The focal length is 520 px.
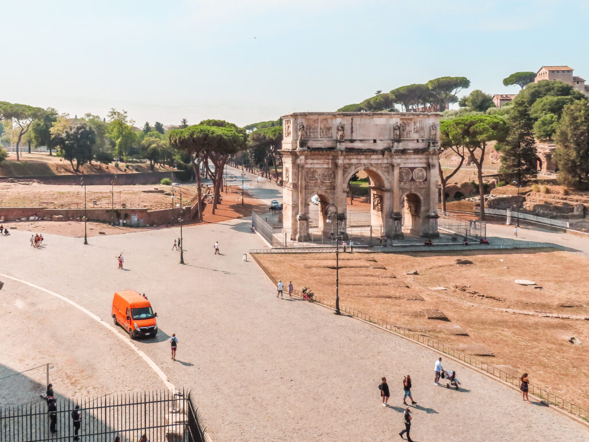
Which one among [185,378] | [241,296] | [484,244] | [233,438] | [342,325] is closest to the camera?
[233,438]

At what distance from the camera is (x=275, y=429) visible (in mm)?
16688

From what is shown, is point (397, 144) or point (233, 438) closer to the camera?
point (233, 438)

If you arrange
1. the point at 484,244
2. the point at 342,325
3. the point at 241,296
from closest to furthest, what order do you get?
the point at 342,325
the point at 241,296
the point at 484,244

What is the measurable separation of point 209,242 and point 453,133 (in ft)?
105

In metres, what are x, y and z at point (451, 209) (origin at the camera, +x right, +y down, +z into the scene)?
(21.63, -1.55, 71.62)

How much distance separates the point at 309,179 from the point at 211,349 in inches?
1076

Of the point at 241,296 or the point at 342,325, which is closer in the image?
the point at 342,325

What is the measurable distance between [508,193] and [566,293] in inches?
1488

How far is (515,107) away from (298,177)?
130 feet

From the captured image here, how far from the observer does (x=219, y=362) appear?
71.2 ft

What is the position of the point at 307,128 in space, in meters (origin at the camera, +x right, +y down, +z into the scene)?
(1.19, -8.52, 47.59)

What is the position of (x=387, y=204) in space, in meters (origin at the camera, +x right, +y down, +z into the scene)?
(8.86, -1.62, 49.50)

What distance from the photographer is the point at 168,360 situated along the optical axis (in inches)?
866

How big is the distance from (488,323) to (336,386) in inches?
504

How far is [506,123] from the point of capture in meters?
61.6

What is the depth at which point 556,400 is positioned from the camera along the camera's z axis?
19.2 m

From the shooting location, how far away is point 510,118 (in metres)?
71.9

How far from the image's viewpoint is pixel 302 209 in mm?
48125

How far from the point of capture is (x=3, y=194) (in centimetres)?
6512

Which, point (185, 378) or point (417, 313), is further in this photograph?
point (417, 313)

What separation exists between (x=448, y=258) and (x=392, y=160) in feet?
35.3

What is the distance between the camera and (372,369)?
69.7ft
